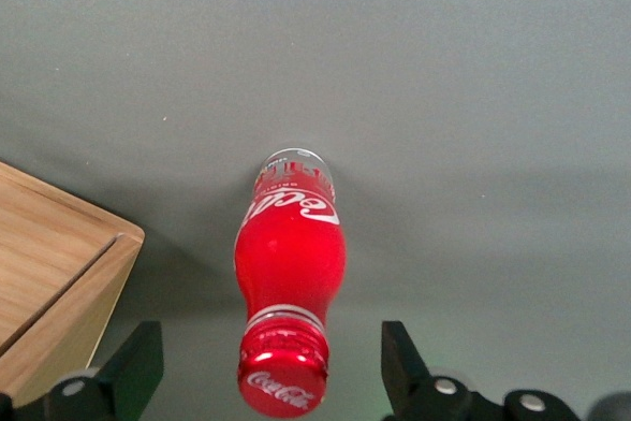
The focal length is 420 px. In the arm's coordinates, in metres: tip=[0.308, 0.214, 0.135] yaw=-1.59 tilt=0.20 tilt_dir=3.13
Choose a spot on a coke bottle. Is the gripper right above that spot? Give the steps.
Coke bottle: at (290, 256)
Where the gripper would land: (266, 332)
Offset right in the picture ≈ 0.010 m
Offset up in the picture ≈ 0.023 m
Picture right, in the arm's axes = (cos(yaw), sin(yaw)) = (cos(-1.59), sin(-1.59)) = (-0.019, -1.000)
Picture up, in the arm's axes = (-sin(yaw), cos(yaw)) = (1.000, -0.019)
Move = offset right × picture right + offset up × picture up = 0.010 × (-0.019, -1.000) + 0.023 × (1.000, -0.019) = (0.023, -0.010) m
New position = tip + move = (0.308, 0.214) + (0.023, -0.010) = (0.331, 0.204) m
Distance to move = √(0.023² + (-0.010)²) = 0.025 m
Lined up (within 0.02 m)? 0.025 ≥ 0.02, so no
